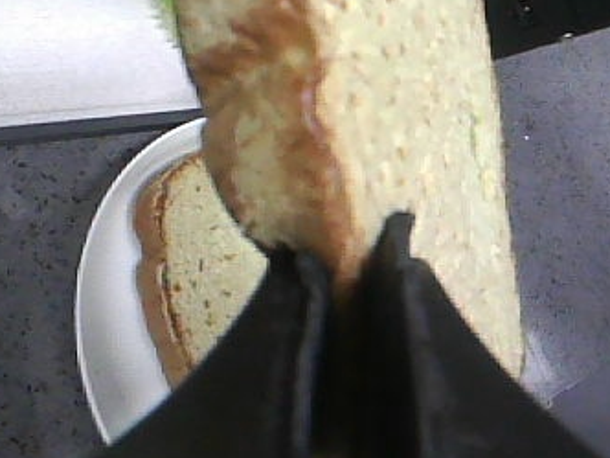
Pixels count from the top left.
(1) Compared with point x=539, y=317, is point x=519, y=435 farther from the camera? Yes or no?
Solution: No
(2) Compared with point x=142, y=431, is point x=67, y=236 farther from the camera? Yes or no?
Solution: Yes
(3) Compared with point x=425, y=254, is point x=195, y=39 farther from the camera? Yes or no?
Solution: No
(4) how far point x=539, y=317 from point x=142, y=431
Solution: 44.2cm
